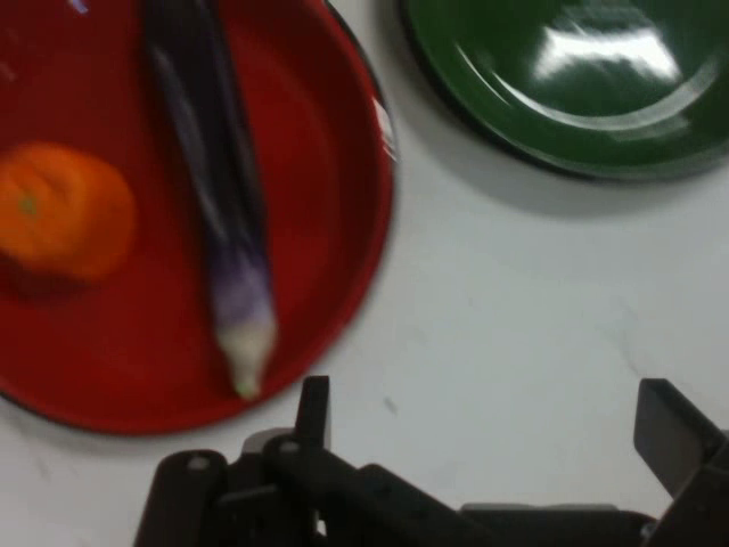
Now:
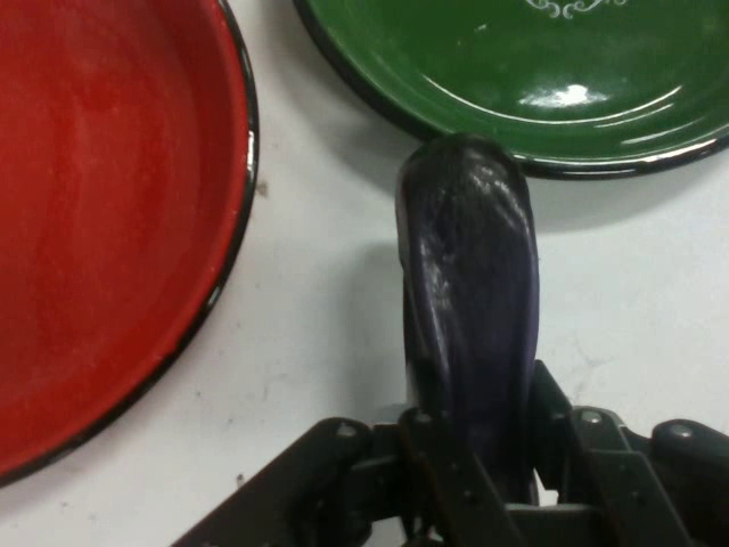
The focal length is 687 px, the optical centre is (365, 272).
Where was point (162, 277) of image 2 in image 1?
[327, 261]
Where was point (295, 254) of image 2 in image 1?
[420, 241]
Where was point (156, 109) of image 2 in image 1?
[314, 135]
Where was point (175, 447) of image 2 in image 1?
[344, 380]
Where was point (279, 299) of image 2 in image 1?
[410, 274]
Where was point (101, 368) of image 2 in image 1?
[295, 327]
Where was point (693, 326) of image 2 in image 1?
[709, 286]
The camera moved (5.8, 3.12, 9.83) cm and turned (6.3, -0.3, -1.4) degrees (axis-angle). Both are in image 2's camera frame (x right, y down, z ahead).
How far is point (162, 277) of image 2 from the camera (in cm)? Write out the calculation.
Same point in image 1: (327, 261)
Lens distortion: small
Corrected for the turn = (327, 261) rotated by (-6.3, 0.3, 1.4) degrees = (330, 336)
Parallax in x = 330 − 162 = 168 px
Pixels from centre = 330 − 365 = -35 px
Depth = (focal length × move right − pixels from centre × move ahead) / parallax = (687 × 5.8 − (-35) × 9.83) / 168 = (3984.6 − (-344.05)) / 168 = 4328.65 / 168 = 25.8 cm
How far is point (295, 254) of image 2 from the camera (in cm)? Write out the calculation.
Same point in image 1: (420, 241)
Lens distortion: small
Corrected for the turn = (420, 241) rotated by (-6.3, 0.3, 1.4) degrees = (424, 318)
Parallax in x = 424 − 295 = 129 px
Pixels from centre = 424 − 365 = 59 px
Depth = (focal length × move right − pixels from centre × move ahead) / parallax = (687 × 5.8 − 59 × 9.83) / 129 = (3984.6 − 579.97) / 129 = 3404.63 / 129 = 26.4 cm
